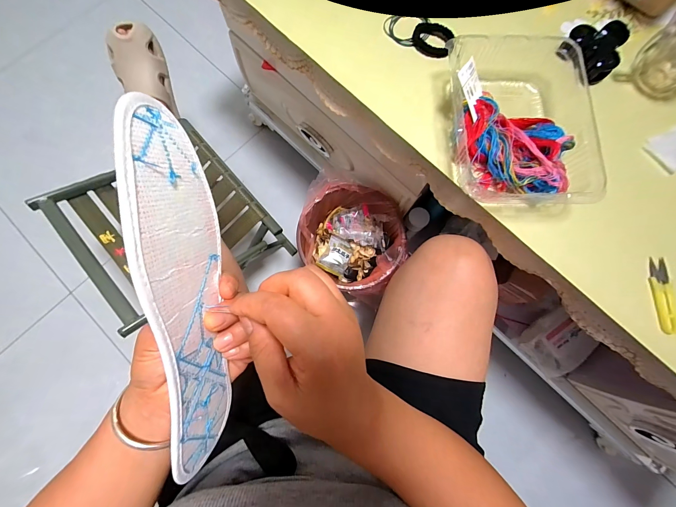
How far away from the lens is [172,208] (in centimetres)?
16.7

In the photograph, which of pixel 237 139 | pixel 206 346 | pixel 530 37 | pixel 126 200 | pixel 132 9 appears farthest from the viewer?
pixel 132 9

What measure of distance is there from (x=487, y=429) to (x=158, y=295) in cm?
114.1

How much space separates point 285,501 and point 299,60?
550 millimetres

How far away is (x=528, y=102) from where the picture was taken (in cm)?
40.8

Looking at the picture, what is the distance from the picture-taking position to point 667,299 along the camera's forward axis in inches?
13.80

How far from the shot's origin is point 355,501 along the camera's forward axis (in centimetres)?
22.2

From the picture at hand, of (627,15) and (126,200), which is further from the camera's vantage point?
(627,15)

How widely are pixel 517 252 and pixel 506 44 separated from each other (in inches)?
10.64

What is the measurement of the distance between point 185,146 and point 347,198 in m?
0.495

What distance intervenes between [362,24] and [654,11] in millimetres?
448

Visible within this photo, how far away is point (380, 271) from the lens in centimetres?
60.6

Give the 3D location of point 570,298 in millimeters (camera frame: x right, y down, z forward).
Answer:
(314, 61, 391)

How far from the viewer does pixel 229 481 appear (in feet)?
1.000

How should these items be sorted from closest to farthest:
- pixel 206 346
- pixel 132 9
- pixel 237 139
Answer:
1. pixel 206 346
2. pixel 237 139
3. pixel 132 9

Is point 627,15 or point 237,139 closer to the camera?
point 627,15

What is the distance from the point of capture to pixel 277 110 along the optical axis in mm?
747

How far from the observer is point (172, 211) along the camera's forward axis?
0.550 feet

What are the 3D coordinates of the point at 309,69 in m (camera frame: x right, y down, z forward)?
(-0.045, -0.291, 0.457)

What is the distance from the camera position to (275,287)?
0.190 metres

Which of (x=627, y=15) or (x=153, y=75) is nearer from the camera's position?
(x=627, y=15)

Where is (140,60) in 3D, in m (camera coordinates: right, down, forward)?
(-0.415, -0.404, 0.607)

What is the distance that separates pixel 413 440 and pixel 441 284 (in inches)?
7.53
